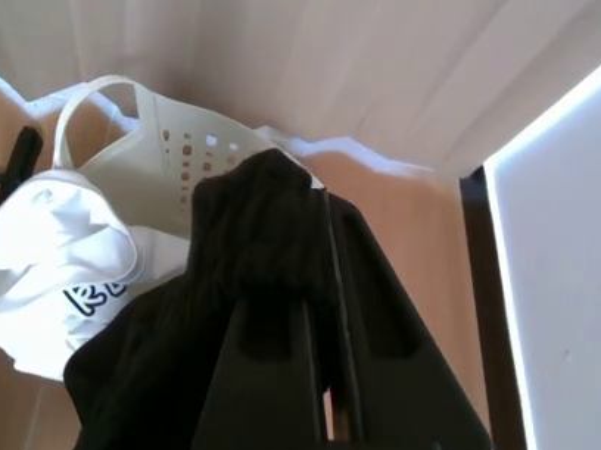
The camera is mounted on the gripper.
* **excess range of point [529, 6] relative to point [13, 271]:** 244 millimetres
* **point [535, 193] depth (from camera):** 987 millimetres
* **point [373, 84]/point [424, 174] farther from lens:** Point [424, 174]
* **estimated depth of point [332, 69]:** 901 millimetres
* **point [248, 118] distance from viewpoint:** 1037 millimetres
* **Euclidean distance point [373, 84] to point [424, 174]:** 325 millimetres
